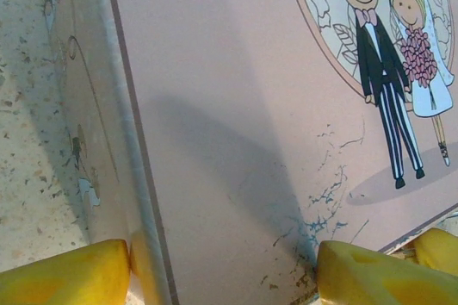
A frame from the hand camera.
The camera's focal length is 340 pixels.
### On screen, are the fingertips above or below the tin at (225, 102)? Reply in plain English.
In the camera image, the fingertips are below the tin at (225, 102).

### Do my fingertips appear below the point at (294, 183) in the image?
Yes.

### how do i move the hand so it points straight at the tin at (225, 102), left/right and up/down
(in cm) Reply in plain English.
Lining up the fingers on the tin at (225, 102) means moving them 0.1 centimetres to the right and 4.1 centimetres up.

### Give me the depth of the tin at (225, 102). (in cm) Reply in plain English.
The camera sees the tin at (225, 102) at a depth of 8.8 centimetres.

